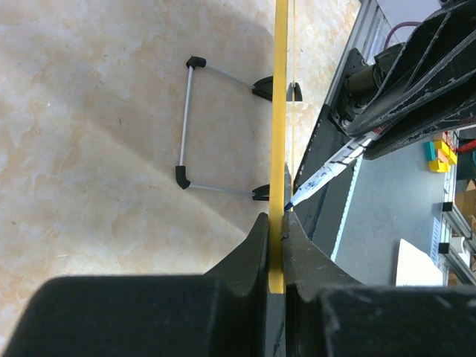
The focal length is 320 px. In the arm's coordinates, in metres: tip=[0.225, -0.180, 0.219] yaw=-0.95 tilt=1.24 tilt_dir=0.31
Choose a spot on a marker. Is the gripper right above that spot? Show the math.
Marker: at (354, 149)
Where the gripper would land: (129, 239)
Error right in the image ≈ 0.046 m
Error up in the image ≈ 0.042 m
Image right, in the arm's axes = (cos(yaw), sin(yaw)) = (cos(-0.95), sin(-0.95)) = (0.582, -0.813)
Image up, in the arm's axes = (-sin(yaw), cos(yaw)) = (0.813, 0.582)
Move = error right × image right + error up × image up = 0.046 × (0.582, -0.813) + 0.042 × (0.813, 0.582) = (0.061, -0.013) m
Target = tip + move = (0.225, -0.180) + (0.061, -0.013) = (0.286, -0.193) m
Length of the move = √(0.061² + (-0.013)²) = 0.062 m
Lined up (within 0.02 m)? 0.062 ≥ 0.02, so no
